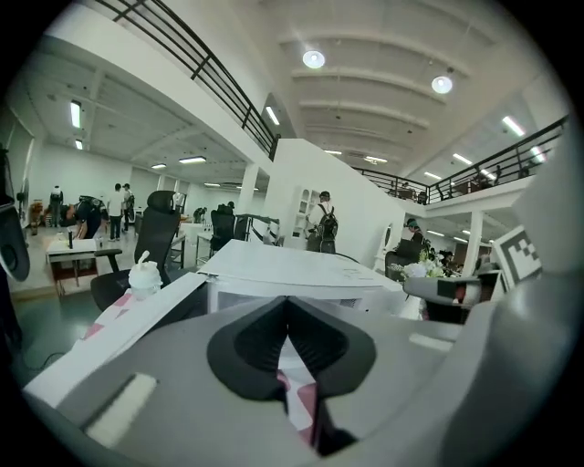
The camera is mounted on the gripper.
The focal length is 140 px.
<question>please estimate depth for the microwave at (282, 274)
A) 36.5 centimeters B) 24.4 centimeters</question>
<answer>B</answer>
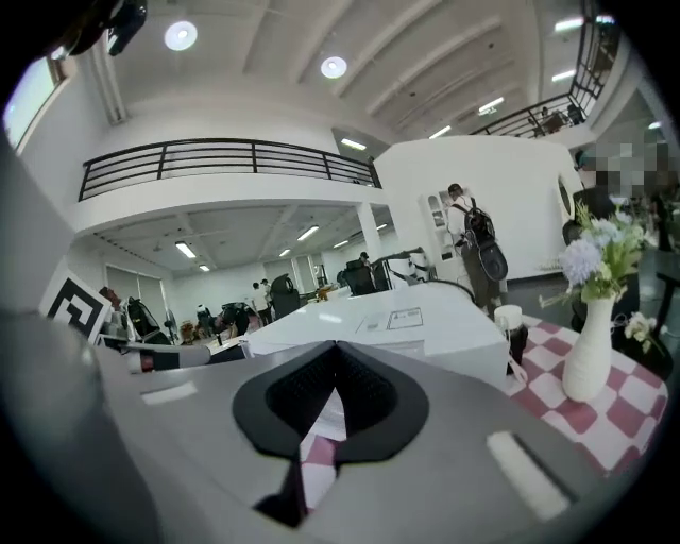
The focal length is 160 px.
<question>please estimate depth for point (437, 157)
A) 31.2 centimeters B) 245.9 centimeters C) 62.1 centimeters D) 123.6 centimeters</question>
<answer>B</answer>
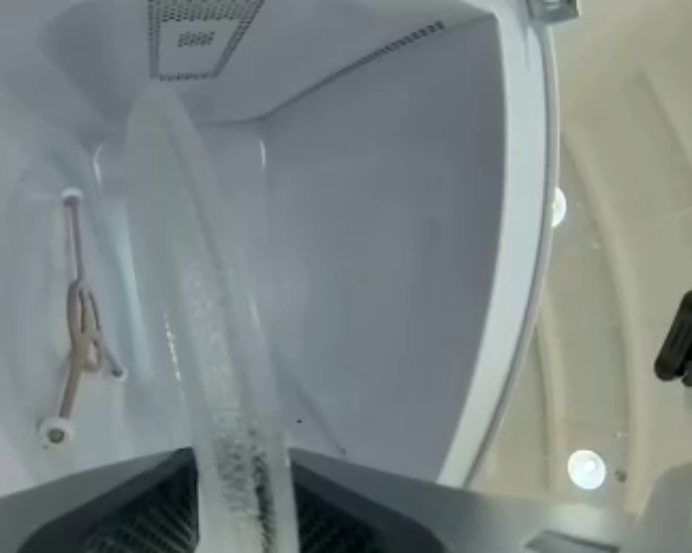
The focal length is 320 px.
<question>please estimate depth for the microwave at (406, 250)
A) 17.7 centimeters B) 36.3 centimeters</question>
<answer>A</answer>
